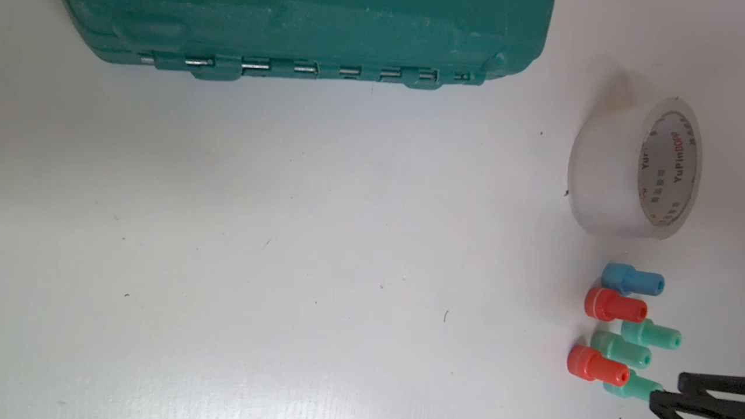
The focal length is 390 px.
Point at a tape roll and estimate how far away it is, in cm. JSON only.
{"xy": [634, 173], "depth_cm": 27.7}
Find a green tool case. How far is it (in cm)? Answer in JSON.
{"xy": [416, 0], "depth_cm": 17.8}
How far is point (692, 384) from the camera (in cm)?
28.5
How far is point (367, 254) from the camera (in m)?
0.24
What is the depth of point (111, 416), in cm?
19.4
